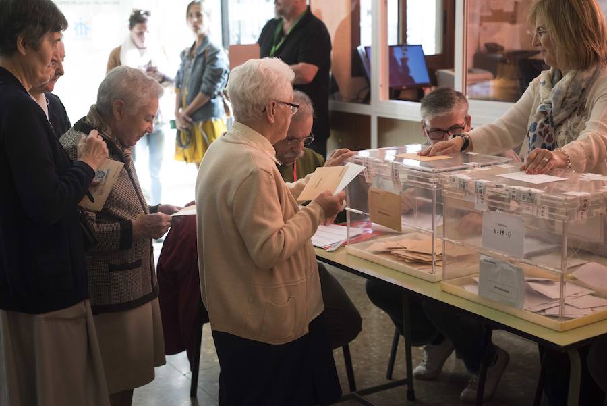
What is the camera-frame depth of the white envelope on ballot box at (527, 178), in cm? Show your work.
Opposite edges: (500, 174), (557, 181)
Actual span parallel to the image plane ≈ 17.0 cm
Span in the image = sqrt((557 - 500)^2 + (181 - 174)^2) = 57 px
Focal length ≈ 710 px
Distance from the camera = focal length * actual span / span in the image = 710 * 17.0 / 57 = 211.8 cm
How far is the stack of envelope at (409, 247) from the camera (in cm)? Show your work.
Opposite edges: (367, 248), (442, 250)
Actual span parallel to the image plane ≈ 27.0 cm
Span in the image = sqrt((442 - 367)^2 + (250 - 248)^2) = 75 px
Distance from the camera = focal length * actual span / span in the image = 710 * 27.0 / 75 = 255.6 cm
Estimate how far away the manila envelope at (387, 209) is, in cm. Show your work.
Opposite edges: (370, 187), (400, 231)
Actual span parallel to the image plane ≈ 18.6 cm
Span in the image = sqrt((400 - 370)^2 + (231 - 187)^2) = 53 px
Distance from the camera = focal length * actual span / span in the image = 710 * 18.6 / 53 = 249.2 cm
